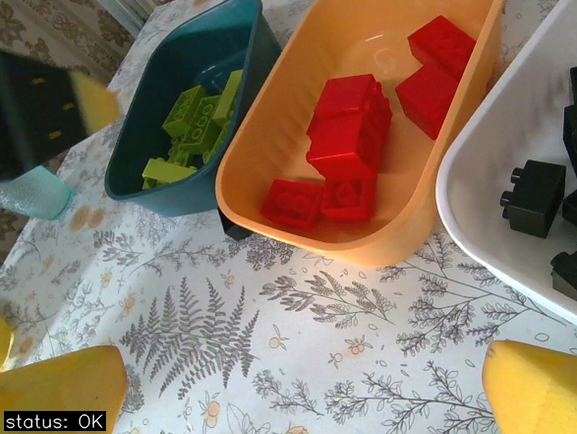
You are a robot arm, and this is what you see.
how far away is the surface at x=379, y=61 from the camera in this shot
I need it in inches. 13.7
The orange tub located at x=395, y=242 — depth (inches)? 8.5
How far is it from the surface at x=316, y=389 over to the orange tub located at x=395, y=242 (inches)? 4.4
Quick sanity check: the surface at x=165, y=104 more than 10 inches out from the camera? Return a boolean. True
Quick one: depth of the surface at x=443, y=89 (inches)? 10.3
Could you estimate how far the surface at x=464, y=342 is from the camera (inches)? 8.6
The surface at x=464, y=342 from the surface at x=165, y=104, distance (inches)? 16.0
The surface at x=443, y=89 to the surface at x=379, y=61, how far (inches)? 4.1
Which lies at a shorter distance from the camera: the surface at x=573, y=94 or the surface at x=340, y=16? surface at x=573, y=94
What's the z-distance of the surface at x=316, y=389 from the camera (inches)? 9.9
